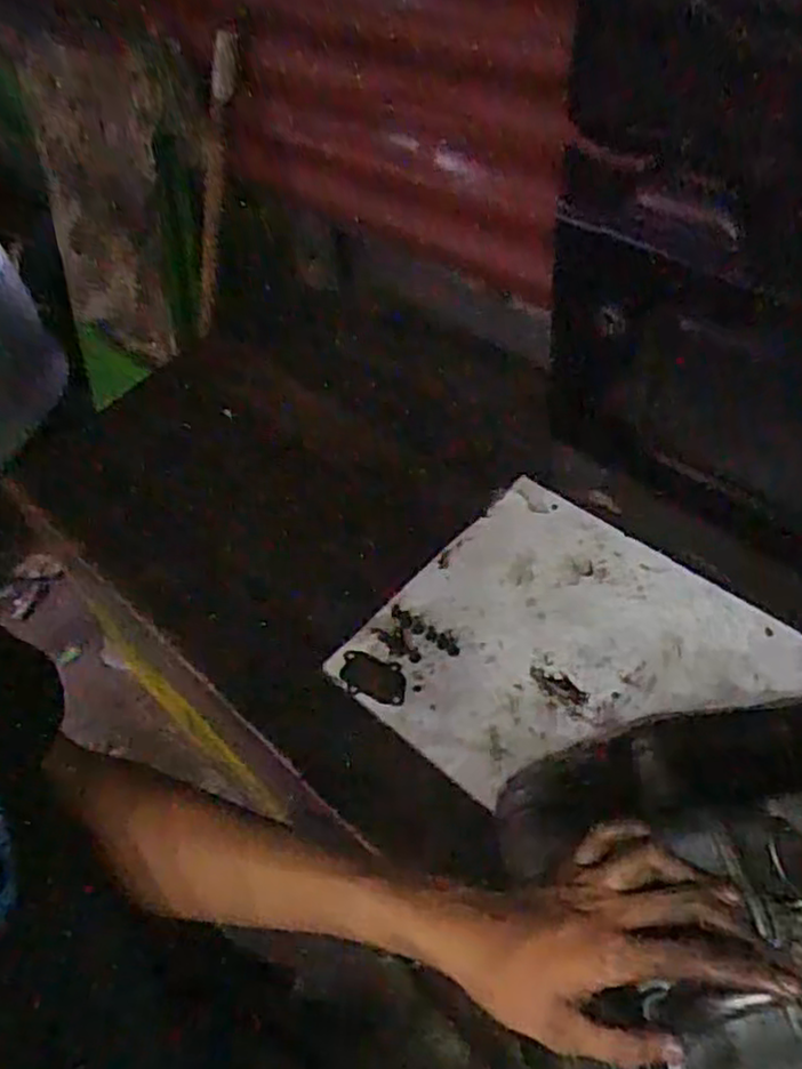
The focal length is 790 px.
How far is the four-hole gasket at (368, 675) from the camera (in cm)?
84.2
